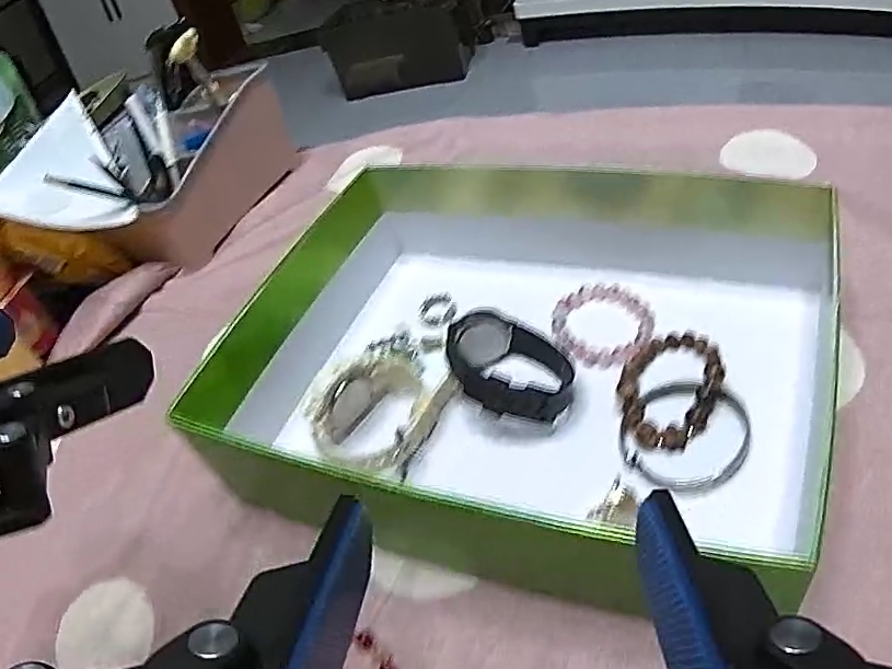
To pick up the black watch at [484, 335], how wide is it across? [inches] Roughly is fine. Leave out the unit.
3
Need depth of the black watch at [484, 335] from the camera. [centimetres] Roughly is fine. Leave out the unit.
35
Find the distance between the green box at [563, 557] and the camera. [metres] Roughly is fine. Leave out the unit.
0.22
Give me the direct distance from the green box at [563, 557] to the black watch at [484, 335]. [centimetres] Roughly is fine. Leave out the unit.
15
